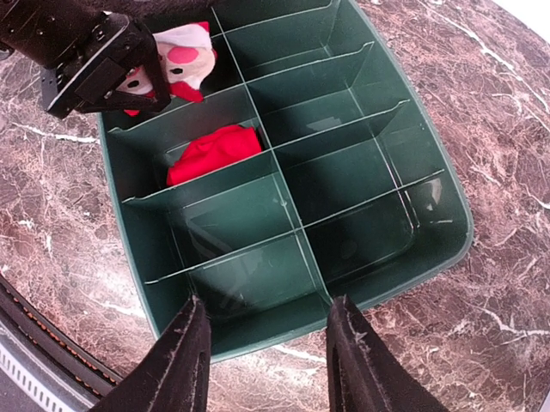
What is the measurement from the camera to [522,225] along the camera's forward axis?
25.5 cm

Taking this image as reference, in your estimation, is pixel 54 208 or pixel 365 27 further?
pixel 54 208

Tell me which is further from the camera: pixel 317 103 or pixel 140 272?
pixel 317 103

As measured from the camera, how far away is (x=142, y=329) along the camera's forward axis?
0.831 feet

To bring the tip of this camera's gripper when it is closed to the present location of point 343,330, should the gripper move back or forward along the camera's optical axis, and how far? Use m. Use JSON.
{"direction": "back", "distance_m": 0.017}

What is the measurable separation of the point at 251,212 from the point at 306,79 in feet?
0.422

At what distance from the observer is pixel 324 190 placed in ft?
0.871

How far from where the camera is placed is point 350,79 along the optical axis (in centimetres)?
26.2

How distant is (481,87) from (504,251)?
0.204 meters

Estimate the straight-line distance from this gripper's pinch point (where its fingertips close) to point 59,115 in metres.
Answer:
0.141

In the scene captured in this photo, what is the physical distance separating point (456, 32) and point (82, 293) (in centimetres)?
56.3

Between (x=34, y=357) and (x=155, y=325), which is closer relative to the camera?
(x=155, y=325)

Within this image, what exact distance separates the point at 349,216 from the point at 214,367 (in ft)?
0.622

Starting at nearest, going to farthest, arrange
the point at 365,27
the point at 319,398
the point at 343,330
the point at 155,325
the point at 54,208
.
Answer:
the point at 343,330 → the point at 155,325 → the point at 365,27 → the point at 319,398 → the point at 54,208

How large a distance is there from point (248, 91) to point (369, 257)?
179 millimetres

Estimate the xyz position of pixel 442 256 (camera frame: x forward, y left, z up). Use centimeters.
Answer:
(18.6, -12.7, -3.6)

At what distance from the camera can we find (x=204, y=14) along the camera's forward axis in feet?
0.797

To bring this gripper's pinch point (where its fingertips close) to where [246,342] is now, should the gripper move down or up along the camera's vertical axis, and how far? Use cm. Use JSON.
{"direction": "down", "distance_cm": 5.8}

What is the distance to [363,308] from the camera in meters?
0.174

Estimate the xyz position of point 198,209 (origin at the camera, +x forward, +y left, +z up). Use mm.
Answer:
(268, 63, -2)

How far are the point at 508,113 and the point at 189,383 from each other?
1.396ft

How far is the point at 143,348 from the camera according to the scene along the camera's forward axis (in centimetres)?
25.0

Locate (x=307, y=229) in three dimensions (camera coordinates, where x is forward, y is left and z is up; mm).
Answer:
(260, -36, -20)

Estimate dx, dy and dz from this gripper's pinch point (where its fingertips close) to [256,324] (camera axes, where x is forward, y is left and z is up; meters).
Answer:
(0.132, 0.009, -0.060)

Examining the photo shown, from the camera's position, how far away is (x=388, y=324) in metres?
0.247

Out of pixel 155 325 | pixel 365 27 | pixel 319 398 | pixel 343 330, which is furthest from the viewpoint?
pixel 319 398

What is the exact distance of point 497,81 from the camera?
0.932 ft
